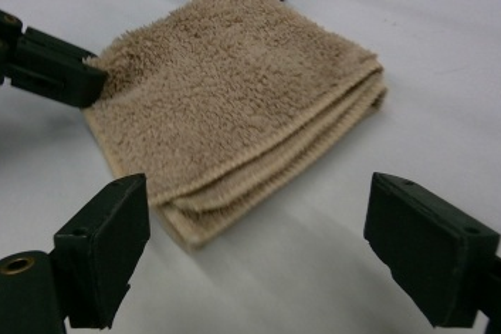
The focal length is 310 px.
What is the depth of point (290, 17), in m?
0.175
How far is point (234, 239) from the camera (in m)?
0.132
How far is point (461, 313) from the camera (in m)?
0.066
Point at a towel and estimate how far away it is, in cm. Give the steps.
Location: (240, 88)
Edge pixels: (117, 175), (314, 24)
Span in pixels = √((314 - 117)² + (175 - 24)²) = 248 px
Physical span ≈ 13.1 cm
Depth = focal length · physical span / span in pixels = 310 · 13.1 / 248 = 16.4 cm
